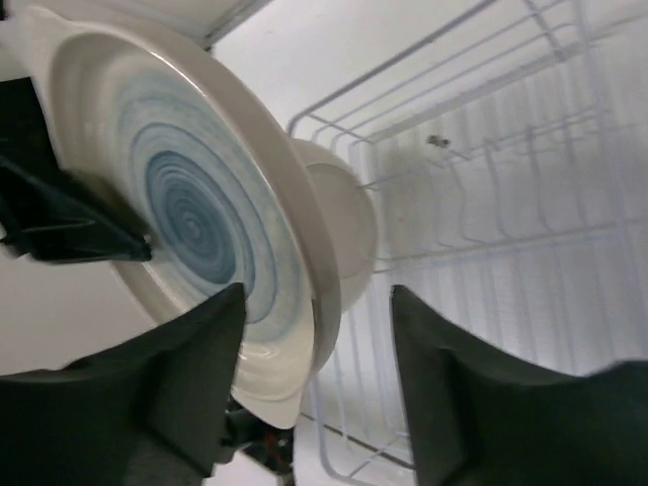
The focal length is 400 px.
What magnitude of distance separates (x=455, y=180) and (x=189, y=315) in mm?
386

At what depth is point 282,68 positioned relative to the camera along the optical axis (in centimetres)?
67.1

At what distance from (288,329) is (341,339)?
0.396 meters

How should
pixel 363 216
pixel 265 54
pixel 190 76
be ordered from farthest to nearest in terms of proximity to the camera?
pixel 265 54
pixel 363 216
pixel 190 76

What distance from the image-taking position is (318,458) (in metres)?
0.591

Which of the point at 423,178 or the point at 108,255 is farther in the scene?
the point at 423,178

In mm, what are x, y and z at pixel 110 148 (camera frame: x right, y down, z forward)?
(-123, -51, 219)

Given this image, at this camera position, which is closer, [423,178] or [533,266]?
[533,266]

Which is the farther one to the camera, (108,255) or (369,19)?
(369,19)

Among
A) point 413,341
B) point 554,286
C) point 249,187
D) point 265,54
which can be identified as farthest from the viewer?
point 265,54

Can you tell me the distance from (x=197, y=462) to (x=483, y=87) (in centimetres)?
43.1

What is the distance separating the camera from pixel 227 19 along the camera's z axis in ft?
2.668

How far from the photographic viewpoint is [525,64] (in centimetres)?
38.5

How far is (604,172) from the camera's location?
33.8 cm

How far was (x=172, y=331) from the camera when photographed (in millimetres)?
95

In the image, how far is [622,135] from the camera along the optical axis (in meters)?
0.329

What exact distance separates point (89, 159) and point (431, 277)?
35.7cm

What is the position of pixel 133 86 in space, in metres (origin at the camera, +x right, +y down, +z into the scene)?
(-0.088, -0.067, 0.173)

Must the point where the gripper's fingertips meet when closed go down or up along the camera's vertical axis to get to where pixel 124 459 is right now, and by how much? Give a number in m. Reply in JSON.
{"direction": "down", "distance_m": 0.018}

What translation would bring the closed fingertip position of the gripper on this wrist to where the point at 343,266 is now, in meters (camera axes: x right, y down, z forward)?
(0.017, 0.008, 0.261)

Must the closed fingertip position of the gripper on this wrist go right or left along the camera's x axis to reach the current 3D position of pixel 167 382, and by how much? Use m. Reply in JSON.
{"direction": "left", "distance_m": 0.027}

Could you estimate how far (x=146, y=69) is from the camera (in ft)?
0.522

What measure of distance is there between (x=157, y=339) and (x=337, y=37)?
58.4cm

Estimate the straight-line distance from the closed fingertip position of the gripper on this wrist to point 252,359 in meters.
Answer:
0.088

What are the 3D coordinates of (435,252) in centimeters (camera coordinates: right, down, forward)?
(11.8, 1.4, 45.8)

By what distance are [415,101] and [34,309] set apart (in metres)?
0.740

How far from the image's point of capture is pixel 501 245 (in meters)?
0.403
